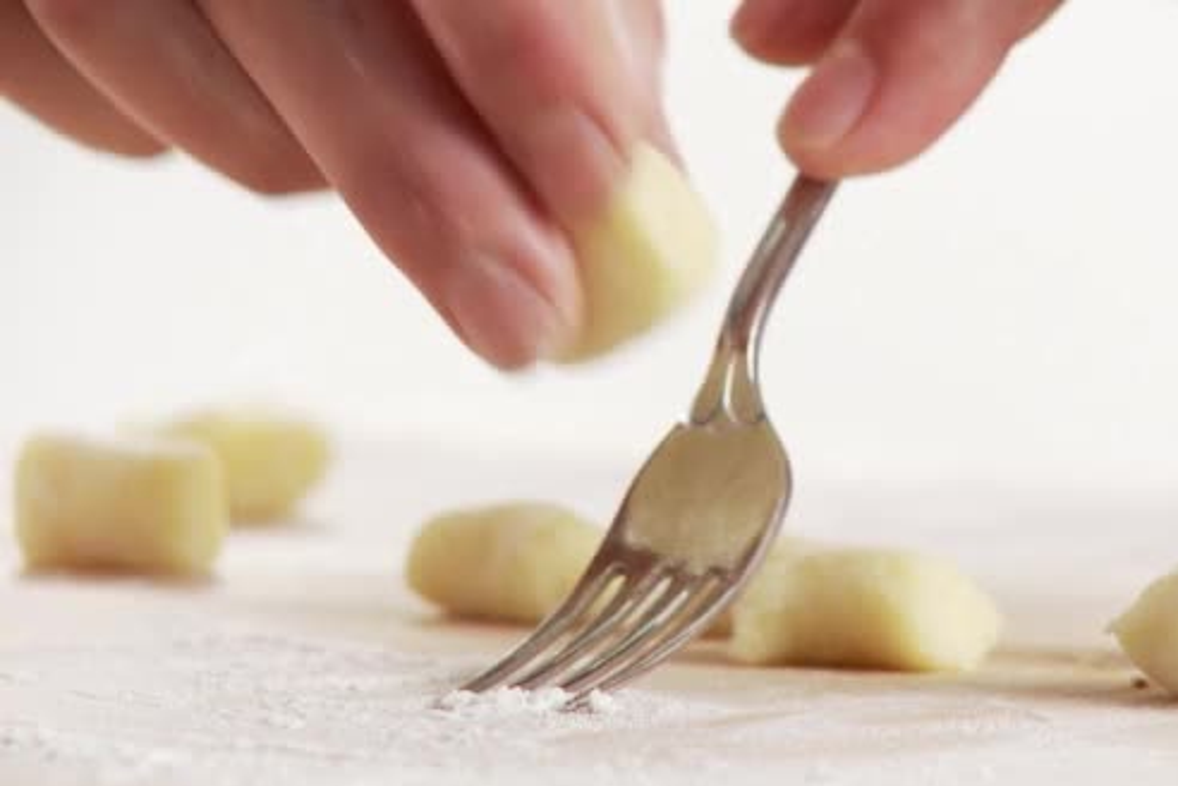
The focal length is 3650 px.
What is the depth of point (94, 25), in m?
0.593
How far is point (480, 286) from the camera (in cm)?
54.1
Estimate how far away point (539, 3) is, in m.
0.534
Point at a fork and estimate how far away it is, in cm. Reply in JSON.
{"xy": [681, 506], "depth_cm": 61.0}
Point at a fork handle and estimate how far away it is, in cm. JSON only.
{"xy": [757, 305], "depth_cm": 59.9}
